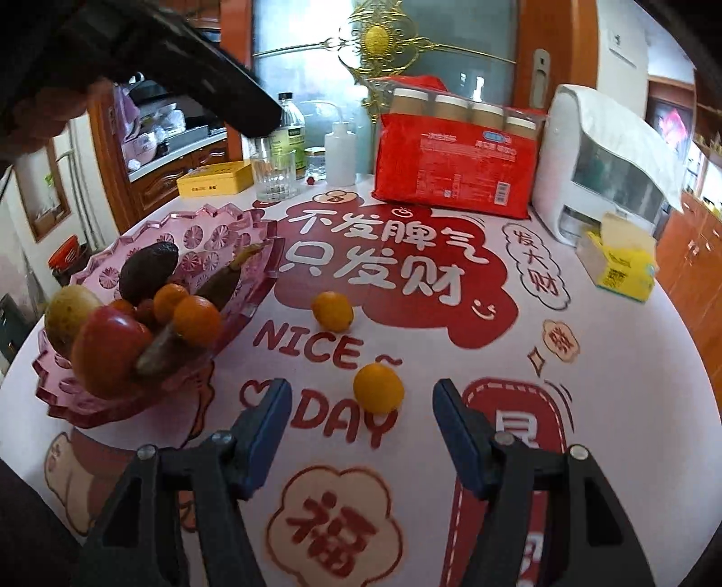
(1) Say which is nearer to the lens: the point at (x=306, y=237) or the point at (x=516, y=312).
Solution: The point at (x=516, y=312)
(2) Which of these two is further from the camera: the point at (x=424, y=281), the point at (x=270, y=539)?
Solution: The point at (x=424, y=281)
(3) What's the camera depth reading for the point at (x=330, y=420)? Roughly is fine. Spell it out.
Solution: Eighteen centimetres
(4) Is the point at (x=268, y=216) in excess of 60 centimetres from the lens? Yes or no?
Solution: No
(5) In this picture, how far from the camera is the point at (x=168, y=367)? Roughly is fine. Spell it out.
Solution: Fifteen centimetres
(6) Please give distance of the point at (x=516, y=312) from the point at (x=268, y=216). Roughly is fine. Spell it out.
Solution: Thirty-seven centimetres
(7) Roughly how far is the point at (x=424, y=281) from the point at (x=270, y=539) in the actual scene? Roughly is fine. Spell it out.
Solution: Twenty-seven centimetres
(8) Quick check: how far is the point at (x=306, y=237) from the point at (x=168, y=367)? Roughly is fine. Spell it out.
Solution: Twenty-five centimetres
